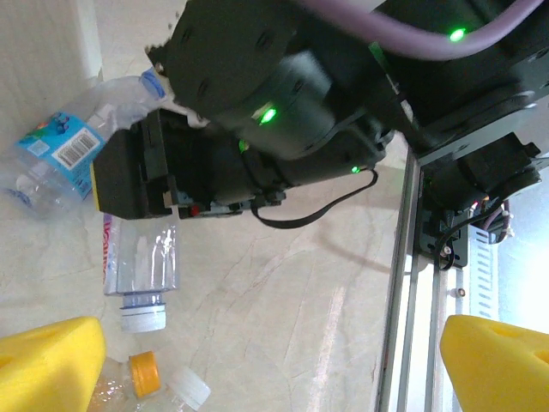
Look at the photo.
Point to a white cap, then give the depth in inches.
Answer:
(143, 320), 9.7 inches
